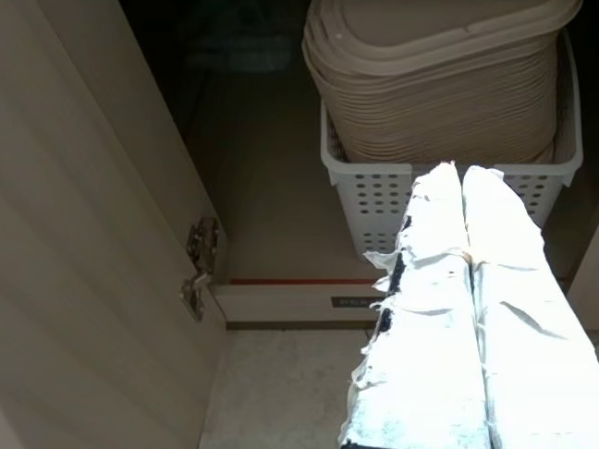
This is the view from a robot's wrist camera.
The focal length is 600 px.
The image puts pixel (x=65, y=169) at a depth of 44.3 centimeters.
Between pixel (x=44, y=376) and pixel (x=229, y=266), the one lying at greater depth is pixel (x=229, y=266).
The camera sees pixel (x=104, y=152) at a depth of 49.0 centimeters.
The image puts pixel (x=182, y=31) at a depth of 100.1 centimeters.
